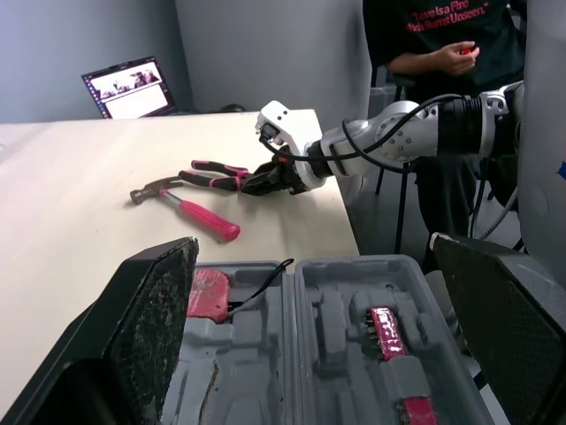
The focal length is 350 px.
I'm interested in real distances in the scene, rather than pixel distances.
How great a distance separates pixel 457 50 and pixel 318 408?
38.12 inches

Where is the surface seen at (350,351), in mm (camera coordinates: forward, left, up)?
(266, -49, -104)

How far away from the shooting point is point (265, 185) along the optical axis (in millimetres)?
452

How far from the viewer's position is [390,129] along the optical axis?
0.361 m

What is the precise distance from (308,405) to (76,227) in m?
0.359

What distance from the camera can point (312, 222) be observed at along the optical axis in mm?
417

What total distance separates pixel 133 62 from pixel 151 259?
1231 millimetres

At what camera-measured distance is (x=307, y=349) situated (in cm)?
26.7

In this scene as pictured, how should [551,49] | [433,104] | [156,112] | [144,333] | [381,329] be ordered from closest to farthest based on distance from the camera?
[144,333] < [551,49] < [381,329] < [433,104] < [156,112]

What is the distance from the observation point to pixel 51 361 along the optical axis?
5.6cm

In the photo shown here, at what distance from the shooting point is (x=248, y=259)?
36.9 centimetres

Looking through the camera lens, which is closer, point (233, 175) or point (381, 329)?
point (381, 329)

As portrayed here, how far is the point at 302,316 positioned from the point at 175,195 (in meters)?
0.277

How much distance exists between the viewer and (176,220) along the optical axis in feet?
1.415

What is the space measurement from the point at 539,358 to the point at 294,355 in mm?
221

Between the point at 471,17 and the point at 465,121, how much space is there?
2.575 feet

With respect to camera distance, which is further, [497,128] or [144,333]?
[497,128]

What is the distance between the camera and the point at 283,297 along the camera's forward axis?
0.306 meters

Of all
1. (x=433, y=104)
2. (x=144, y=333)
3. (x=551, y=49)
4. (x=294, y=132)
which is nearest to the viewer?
(x=144, y=333)

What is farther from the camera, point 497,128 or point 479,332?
point 497,128

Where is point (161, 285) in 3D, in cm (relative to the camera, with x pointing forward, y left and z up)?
(7.5, 2.7, -1.5)

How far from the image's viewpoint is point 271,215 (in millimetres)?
431

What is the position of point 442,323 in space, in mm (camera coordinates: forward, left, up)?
(270, -121, -84)
